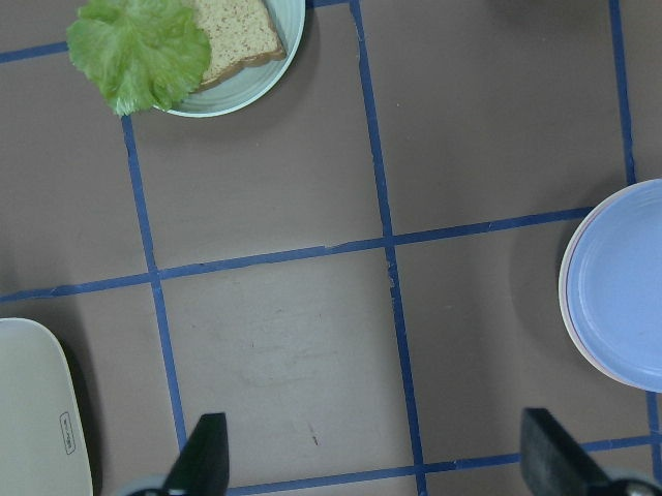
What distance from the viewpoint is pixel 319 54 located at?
0.471 m

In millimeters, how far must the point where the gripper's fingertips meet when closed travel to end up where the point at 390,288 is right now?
329

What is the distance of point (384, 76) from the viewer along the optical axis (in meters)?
0.471

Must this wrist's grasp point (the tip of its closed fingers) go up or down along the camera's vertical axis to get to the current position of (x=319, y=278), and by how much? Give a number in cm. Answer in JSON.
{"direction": "up", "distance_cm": 2.8}

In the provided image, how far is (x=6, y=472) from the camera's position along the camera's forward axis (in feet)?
1.393

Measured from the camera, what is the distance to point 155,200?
489mm

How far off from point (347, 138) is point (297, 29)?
0.362 ft

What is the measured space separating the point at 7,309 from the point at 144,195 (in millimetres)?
191

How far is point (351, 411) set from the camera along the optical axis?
1.627 ft

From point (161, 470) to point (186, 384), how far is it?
99 mm

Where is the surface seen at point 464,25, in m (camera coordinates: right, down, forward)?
(0.127, -0.218, 0.464)

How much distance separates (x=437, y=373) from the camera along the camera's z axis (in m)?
0.490

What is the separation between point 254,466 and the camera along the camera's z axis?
1.655 feet

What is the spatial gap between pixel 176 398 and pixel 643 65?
0.573 metres

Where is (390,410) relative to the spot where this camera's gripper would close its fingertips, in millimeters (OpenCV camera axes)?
(46, 109, 334)

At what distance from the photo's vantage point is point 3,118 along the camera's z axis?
1.600 ft

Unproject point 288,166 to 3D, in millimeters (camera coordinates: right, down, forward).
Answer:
(-46, -83, 481)

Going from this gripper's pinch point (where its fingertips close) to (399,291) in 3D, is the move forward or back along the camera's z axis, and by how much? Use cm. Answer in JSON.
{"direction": "forward", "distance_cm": 32.5}

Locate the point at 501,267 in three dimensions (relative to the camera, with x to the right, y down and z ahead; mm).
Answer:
(167, 17, 480)

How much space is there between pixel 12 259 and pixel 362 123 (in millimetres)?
388

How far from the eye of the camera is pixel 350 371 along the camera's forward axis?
49.3cm

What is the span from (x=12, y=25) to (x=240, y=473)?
0.515 meters
